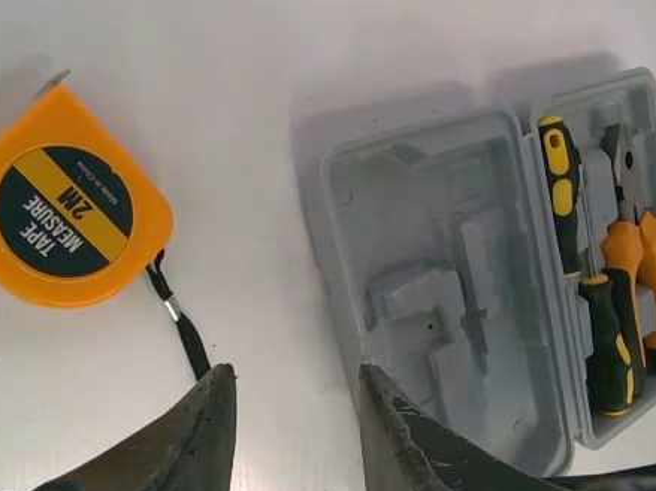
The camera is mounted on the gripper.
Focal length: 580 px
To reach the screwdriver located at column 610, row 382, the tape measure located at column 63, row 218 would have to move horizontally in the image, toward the right.
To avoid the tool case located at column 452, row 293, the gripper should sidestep left.
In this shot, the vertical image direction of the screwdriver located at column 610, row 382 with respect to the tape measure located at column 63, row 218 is down.
